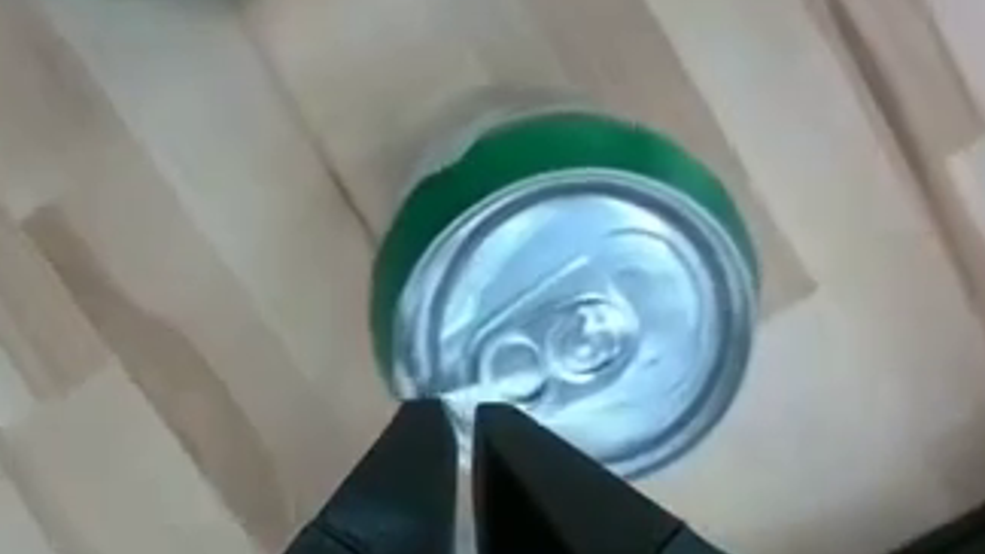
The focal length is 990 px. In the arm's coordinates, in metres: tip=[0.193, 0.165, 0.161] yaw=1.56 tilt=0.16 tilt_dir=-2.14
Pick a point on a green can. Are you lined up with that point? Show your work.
Green can: at (573, 321)
Where the gripper would land: (499, 336)
Offset right in the picture ≈ 0.011 m
Offset up in the picture ≈ 0.002 m
Picture right, in the arm's axes = (cos(yaw), sin(yaw)) = (cos(1.56), sin(1.56)) = (0.011, 1.000)
Picture up, in the arm's axes = (-sin(yaw), cos(yaw)) = (-1.000, 0.011)
Move = offset right × picture right + offset up × picture up = 0.011 × (0.011, 1.000) + 0.002 × (-1.000, 0.011) = (-0.002, 0.011) m
New position = tip + move = (0.193, 0.165) + (-0.002, 0.011) = (0.191, 0.176) m
Distance to move = √((-0.002)² + 0.011²) = 0.011 m
Lined up (within 0.02 m)? 0.011 < 0.02, so yes
